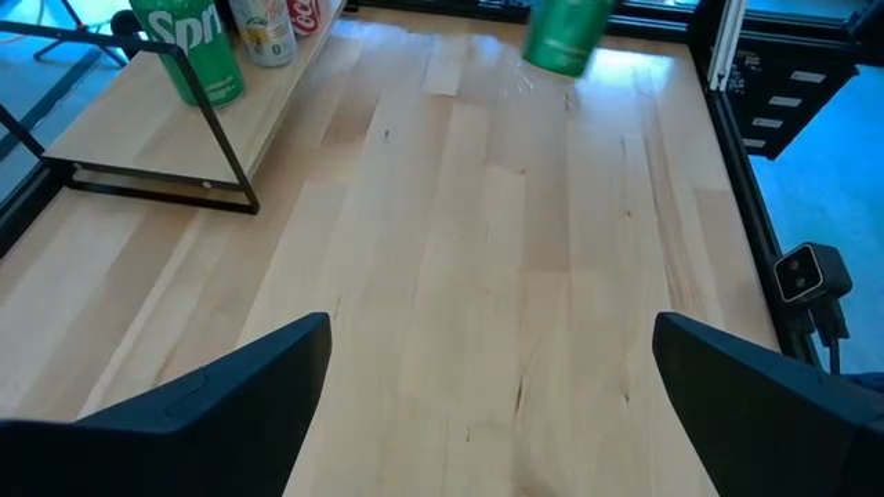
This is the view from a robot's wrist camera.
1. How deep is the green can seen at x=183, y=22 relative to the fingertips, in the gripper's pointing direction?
0.347m
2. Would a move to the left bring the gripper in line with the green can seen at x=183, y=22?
yes
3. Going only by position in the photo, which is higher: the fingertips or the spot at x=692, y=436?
the fingertips
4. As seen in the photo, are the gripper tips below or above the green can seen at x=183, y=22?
below
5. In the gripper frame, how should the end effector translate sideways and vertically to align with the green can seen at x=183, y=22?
0.248m left, 0.115m up
